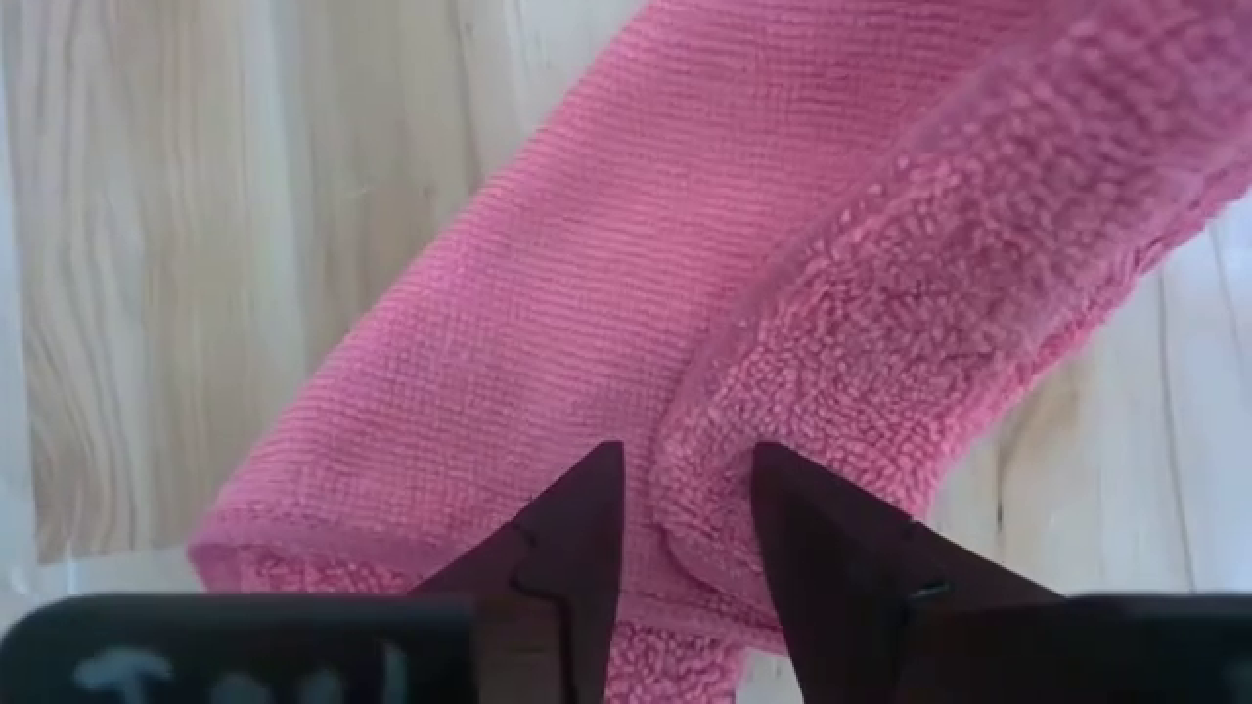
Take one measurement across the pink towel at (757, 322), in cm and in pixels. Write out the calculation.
Physical size ~ 9.3 cm
Opposite edges: (553, 117), (930, 495)
Apparent size = sqrt((930 - 553)**2 + (495 - 117)**2) = 534 px
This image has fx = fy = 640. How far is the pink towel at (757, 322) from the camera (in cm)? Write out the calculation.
Distance = focal length * physical size / apparent size = 640 * 9.3 / 534 = 11.1 cm
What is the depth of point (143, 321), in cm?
11.0
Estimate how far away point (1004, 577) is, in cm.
6.2
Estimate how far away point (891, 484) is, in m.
0.10
